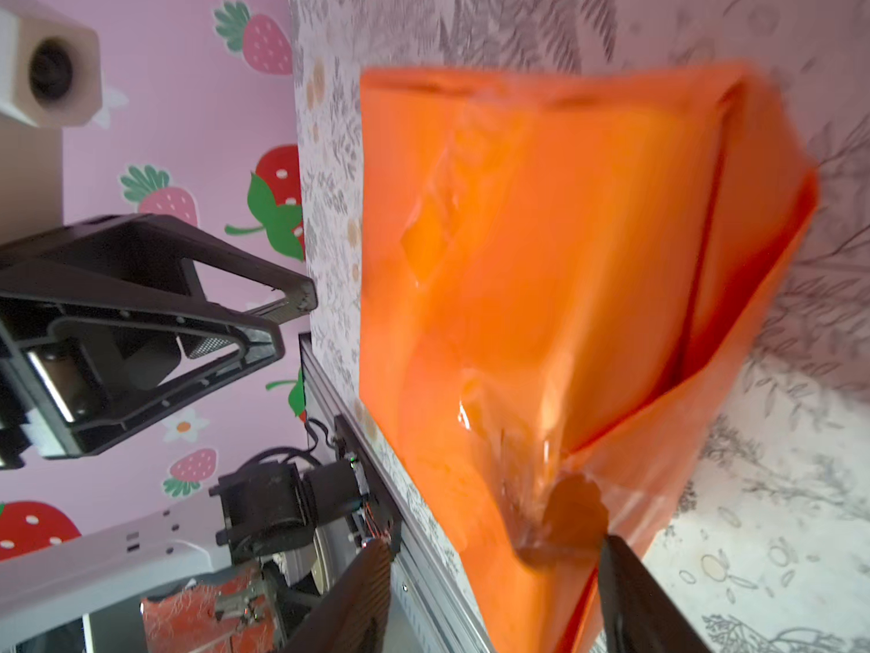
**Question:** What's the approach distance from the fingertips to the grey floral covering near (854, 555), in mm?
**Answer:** 15 mm from the fingertips.

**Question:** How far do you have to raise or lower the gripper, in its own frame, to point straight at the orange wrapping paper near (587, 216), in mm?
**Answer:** Go 75 mm up.

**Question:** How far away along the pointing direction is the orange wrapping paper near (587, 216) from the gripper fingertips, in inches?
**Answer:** 0.4 in along the approach axis.

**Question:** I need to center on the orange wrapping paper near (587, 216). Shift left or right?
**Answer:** Looks like right.

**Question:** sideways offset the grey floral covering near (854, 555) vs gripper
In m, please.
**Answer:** About 0.106 m to the right.

